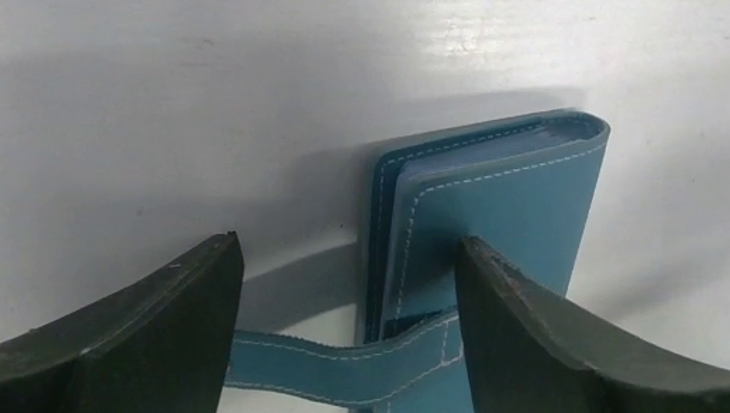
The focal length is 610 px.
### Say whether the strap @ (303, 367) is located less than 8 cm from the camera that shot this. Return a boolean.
false

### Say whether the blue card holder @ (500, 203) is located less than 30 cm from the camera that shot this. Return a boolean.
true

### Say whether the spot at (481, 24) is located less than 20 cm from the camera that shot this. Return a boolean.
true

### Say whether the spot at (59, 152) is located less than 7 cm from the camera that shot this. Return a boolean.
false

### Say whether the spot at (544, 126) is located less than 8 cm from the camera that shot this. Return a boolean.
false

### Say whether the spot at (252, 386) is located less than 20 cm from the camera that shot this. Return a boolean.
true

